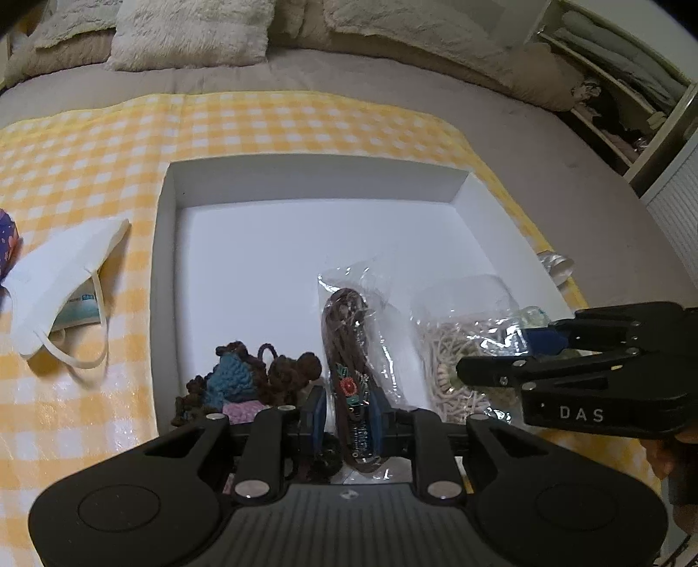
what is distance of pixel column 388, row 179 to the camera 30.9 cm.
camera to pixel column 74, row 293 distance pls 16.4 cm.
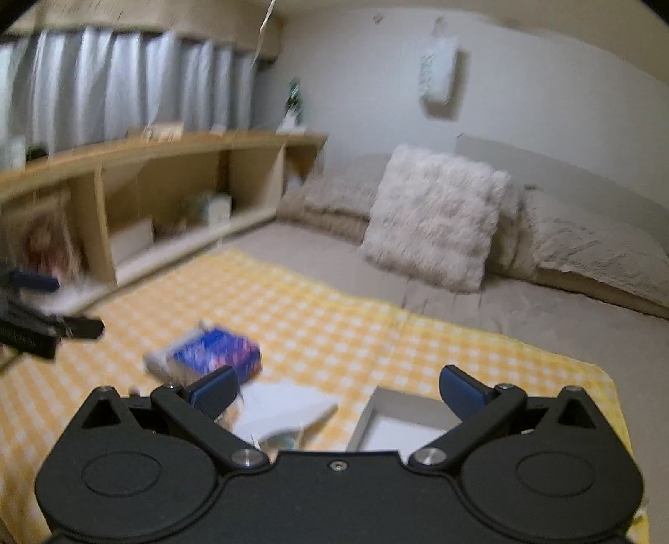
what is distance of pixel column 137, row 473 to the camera 4.3 cm.
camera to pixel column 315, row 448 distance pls 34.2 cm.
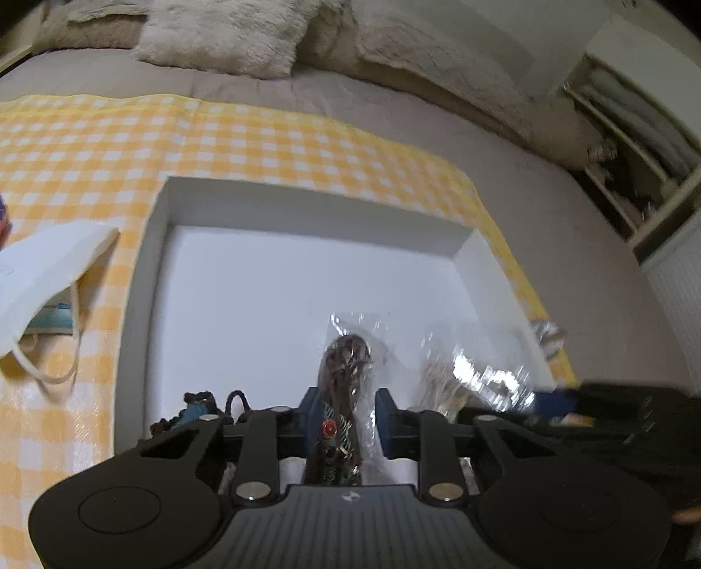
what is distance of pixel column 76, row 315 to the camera 16.3 cm.
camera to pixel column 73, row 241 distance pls 17.9 cm.
